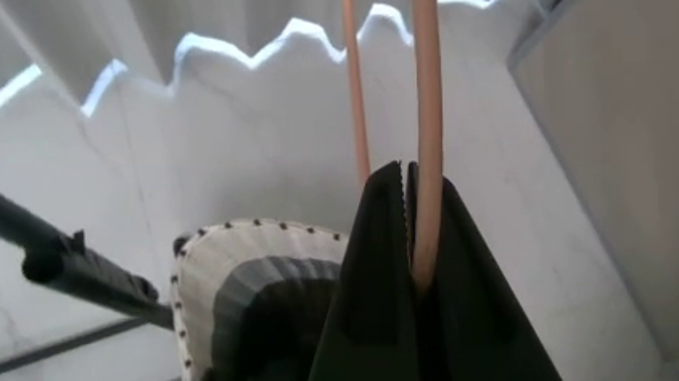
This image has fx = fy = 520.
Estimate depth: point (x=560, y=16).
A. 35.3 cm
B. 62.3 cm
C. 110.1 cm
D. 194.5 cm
C. 110.1 cm
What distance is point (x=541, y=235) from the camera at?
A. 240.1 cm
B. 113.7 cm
B. 113.7 cm
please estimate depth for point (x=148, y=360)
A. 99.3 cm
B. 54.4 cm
A. 99.3 cm
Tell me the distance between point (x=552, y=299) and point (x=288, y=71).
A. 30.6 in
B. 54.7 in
A. 30.6 in
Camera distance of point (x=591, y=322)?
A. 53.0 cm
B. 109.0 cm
B. 109.0 cm
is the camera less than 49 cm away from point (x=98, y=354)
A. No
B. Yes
A. No
